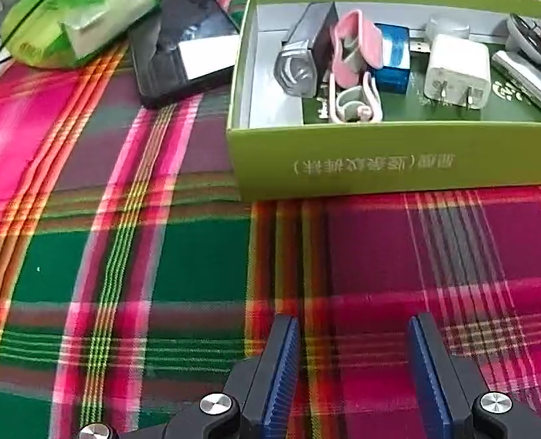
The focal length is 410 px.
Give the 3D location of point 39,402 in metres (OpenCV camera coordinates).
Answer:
(-0.091, 0.067, 0.128)

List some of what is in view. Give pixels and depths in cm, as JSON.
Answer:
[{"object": "blue block", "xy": [391, 56], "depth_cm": 19.0}, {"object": "green cardboard box", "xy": [438, 162], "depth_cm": 14.0}, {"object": "pink clip", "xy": [351, 59], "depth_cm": 18.1}, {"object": "dark phone", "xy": [181, 46], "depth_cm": 25.3}, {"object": "white charger plug", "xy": [458, 76], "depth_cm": 17.3}, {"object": "green tissue pack", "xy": [78, 16], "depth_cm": 24.7}]

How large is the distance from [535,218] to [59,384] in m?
0.202

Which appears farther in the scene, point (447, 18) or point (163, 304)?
point (447, 18)

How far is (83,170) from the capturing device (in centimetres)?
20.2

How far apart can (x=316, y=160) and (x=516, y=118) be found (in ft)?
0.387

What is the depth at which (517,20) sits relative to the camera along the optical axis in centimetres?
20.3

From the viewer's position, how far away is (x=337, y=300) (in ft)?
0.454

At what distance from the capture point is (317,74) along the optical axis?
0.601 ft

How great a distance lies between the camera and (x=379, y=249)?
0.149 metres

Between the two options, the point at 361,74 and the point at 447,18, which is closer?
the point at 361,74

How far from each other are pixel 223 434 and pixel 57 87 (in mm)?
280

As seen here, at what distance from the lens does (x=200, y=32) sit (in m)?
0.261

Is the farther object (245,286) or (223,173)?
(223,173)

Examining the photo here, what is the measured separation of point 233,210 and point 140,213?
1.72 inches

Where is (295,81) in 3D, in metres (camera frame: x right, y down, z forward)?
(0.011, -0.066, 0.189)

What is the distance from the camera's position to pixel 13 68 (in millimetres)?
309

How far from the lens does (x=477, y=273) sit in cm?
13.6
